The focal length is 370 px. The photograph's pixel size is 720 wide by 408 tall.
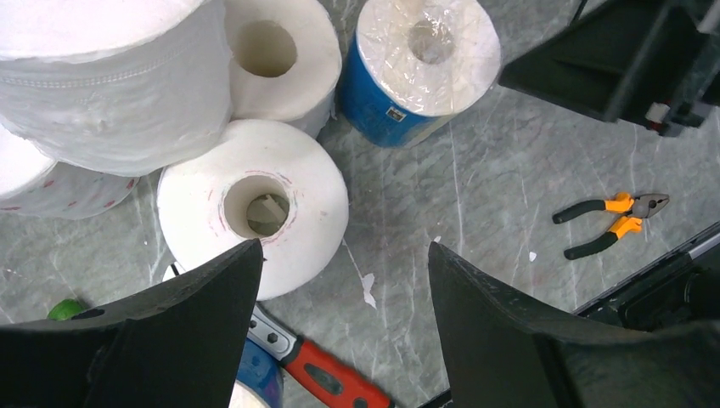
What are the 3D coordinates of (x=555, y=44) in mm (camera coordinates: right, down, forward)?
(115, -94, 212)

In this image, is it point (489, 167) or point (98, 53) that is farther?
point (489, 167)

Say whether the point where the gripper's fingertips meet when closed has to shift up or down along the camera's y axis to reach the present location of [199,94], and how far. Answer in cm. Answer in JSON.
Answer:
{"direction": "up", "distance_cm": 7.0}

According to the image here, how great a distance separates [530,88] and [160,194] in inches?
9.04

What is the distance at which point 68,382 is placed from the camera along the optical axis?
5.3cm

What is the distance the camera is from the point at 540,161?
392 millimetres

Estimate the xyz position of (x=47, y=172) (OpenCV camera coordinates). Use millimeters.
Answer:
(-176, -19, 205)

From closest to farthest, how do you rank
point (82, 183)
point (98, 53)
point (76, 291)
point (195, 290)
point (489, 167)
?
point (195, 290)
point (98, 53)
point (82, 183)
point (76, 291)
point (489, 167)

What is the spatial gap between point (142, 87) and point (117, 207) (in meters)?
0.212

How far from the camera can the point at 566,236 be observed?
390 millimetres

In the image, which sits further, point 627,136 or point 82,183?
point 627,136

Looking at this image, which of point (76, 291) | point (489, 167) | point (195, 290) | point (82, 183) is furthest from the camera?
point (489, 167)

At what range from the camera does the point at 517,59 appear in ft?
0.752

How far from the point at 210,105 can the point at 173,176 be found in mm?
53

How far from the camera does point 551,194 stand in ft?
1.284

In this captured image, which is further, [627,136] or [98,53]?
[627,136]

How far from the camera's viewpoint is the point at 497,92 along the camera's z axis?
0.390 m

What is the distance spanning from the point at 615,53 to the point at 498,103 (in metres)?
0.203

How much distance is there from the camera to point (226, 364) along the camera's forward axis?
0.109m

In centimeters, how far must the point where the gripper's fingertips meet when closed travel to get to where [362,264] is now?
20.1

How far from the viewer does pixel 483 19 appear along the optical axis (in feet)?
0.904

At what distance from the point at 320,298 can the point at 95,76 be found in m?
0.252

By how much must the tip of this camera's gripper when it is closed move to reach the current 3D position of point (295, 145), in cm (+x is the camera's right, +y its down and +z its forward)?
(-3.3, -5.5, 7.8)

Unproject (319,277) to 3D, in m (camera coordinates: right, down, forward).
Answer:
(-0.036, 0.065, 0.337)

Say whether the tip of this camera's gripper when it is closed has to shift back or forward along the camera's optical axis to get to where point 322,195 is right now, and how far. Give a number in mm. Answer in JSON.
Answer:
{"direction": "forward", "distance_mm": 78}

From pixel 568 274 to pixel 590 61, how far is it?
10.27 inches

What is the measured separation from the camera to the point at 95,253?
0.996 ft
